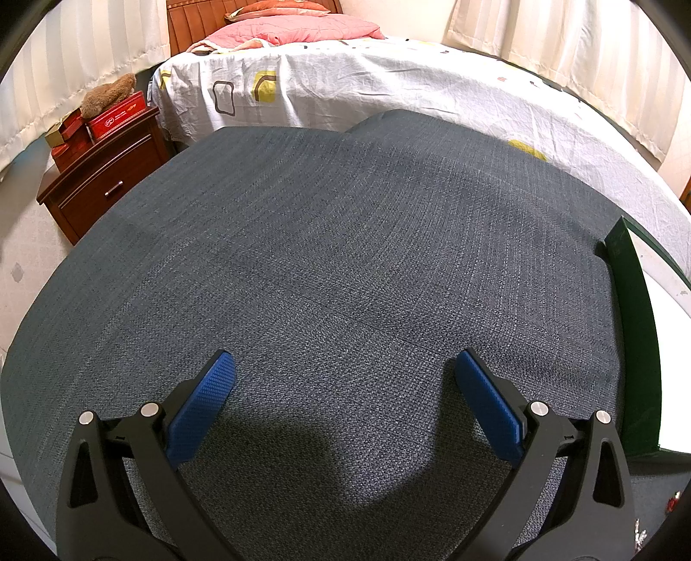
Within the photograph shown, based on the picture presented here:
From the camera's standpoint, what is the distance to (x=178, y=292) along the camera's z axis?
0.128 m

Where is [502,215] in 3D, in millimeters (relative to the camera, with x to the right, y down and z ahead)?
(115, -47, 168)

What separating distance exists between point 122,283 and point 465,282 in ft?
0.696

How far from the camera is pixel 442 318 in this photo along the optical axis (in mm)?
121

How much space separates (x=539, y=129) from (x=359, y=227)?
1.261 feet

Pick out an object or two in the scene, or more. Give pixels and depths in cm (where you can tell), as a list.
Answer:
- white sheet (389,82): 37.0 cm
- grey cloth table (337,242): 14.9 cm
- wooden nightstand (99,173)

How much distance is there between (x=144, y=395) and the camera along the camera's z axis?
0.093 m

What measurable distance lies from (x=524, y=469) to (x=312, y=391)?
3.27 inches

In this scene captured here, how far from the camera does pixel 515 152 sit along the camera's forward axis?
0.938 ft

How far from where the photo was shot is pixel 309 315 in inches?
4.81

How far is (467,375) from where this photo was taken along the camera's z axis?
94mm

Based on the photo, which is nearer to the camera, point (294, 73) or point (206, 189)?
point (206, 189)

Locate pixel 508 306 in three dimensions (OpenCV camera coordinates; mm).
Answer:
(88, 15, 124)

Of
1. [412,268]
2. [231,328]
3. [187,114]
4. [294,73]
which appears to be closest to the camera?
[231,328]

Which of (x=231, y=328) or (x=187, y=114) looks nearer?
(x=231, y=328)

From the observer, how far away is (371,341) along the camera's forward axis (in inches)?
4.51

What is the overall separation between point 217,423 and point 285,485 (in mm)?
38

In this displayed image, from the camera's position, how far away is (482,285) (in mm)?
132
